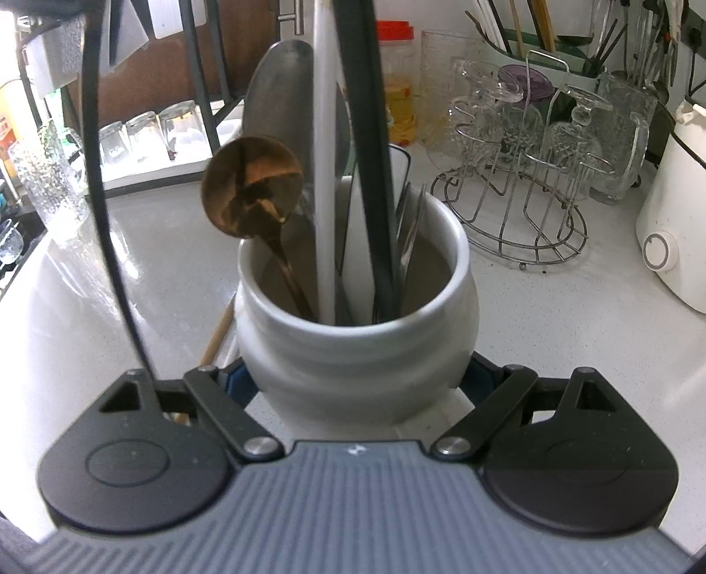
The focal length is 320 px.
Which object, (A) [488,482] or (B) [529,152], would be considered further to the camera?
(B) [529,152]

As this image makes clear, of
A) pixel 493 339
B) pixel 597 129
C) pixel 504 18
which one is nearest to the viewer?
pixel 493 339

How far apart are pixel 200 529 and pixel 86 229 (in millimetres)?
459

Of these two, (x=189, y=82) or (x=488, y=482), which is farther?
(x=189, y=82)

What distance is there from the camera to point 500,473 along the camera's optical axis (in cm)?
4.6

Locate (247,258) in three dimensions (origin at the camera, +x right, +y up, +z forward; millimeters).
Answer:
(-30, 4, 86)

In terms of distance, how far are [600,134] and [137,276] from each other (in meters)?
0.483

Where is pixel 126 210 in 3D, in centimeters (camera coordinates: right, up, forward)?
(-30.2, 8.2, 34.4)

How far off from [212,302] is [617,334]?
0.330 metres

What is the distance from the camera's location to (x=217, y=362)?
20.2cm

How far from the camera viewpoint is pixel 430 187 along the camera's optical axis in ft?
1.096

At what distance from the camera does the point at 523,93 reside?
0.228 m

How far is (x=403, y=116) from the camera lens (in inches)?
15.18

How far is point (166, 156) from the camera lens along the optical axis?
384 millimetres

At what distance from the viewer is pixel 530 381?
3.07 inches

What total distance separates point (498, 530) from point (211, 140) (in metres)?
0.397

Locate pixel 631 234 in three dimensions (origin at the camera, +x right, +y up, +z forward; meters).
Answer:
(0.326, 0.045, 0.284)

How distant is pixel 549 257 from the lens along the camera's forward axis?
26.1 cm

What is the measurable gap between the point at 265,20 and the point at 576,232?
441 millimetres

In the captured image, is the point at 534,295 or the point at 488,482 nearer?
the point at 488,482

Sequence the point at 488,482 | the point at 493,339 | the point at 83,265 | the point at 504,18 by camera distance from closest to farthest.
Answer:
the point at 488,482 → the point at 493,339 → the point at 83,265 → the point at 504,18

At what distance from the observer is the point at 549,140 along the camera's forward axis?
0.271m

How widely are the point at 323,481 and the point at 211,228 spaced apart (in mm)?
303
